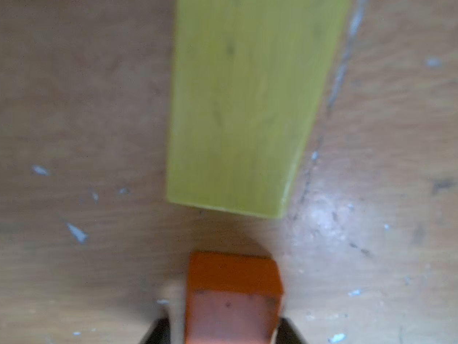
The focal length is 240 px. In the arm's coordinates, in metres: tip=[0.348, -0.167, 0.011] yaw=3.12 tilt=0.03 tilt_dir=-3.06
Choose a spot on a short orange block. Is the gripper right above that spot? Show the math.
Short orange block: pixel (232, 312)
Going straight down, the gripper lands at: (217, 331)
Offset right in the picture ~ 0.003 m
Offset up in the picture ~ 0.025 m
Picture right, in the arm's axes = (cos(yaw), sin(yaw)) = (cos(3.12), sin(3.12)) = (-1.000, 0.022)
Picture up, in the arm's axes = (-sin(yaw), cos(yaw)) = (-0.022, -1.000)
Move = offset right * picture right + offset up * picture up = 0.003 * (-1.000, 0.022) + 0.025 * (-0.022, -1.000) = (-0.004, -0.025) m
Goal = tip + move = (0.348, -0.167) + (-0.004, -0.025) = (0.344, -0.192) m
Distance to move = sqrt((-0.004)**2 + (-0.025)**2) = 0.025 m
Lined up (within 0.02 m)? 0.025 >= 0.02, so no
